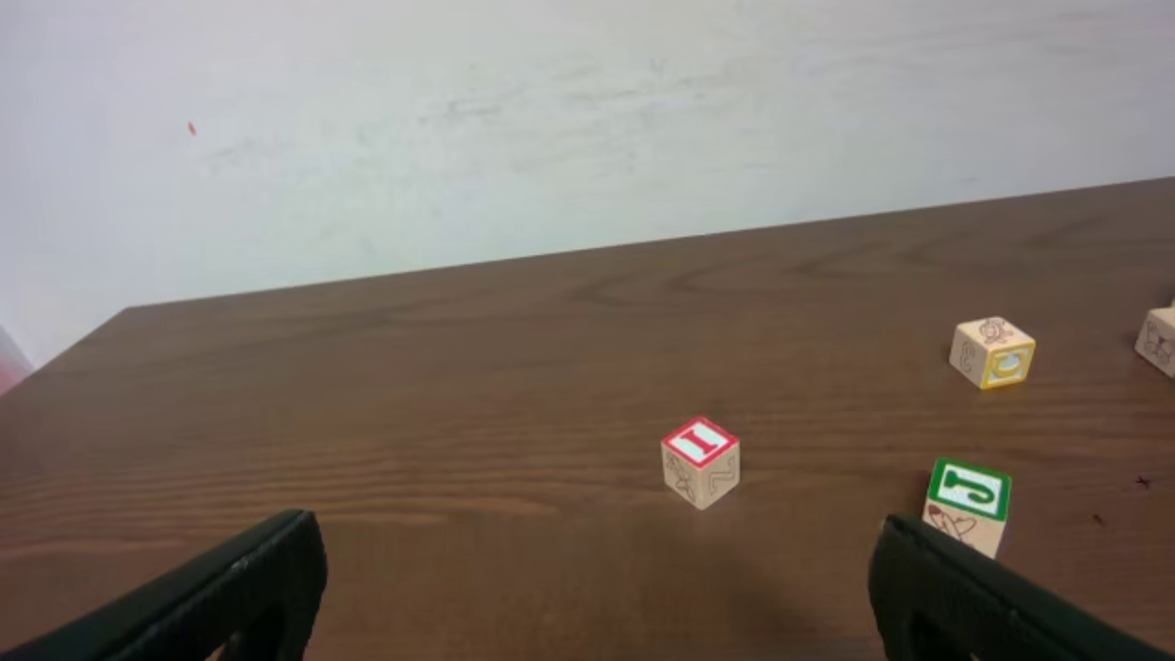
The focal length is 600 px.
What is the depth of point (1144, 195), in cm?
55.0
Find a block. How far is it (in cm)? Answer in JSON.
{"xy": [700, 448], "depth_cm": 30.5}
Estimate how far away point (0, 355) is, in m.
0.724
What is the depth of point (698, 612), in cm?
26.2
